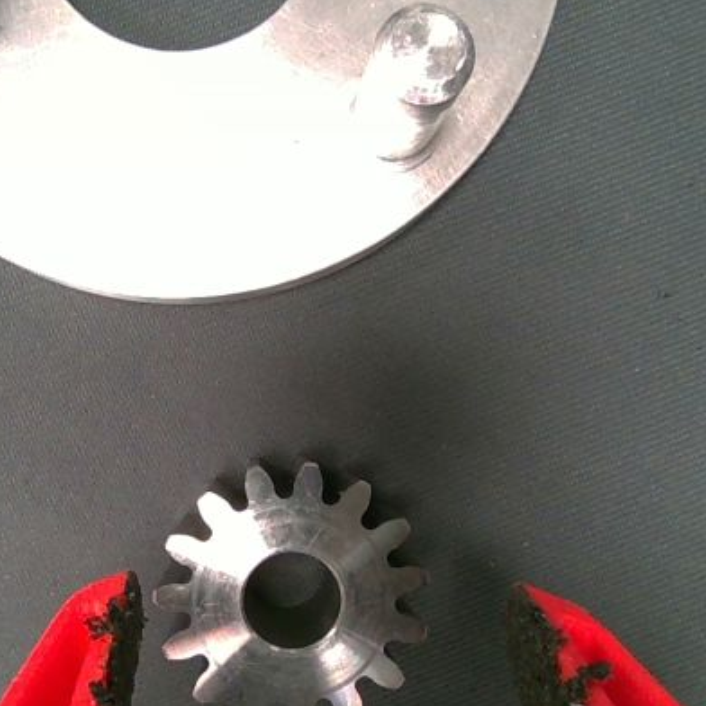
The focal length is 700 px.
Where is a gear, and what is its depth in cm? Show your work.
Pixel: (272, 670)
Edge pixels: (155, 599), (397, 599)
Span in pixels = 397 − 155 = 242 px
Actual span ≈ 3.7 cm
Depth = focal length × actual span / span in pixels = 700 × 3.7 / 242 = 10.7 cm
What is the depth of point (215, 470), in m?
0.13
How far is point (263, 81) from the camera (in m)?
0.12
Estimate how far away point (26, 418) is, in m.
0.13
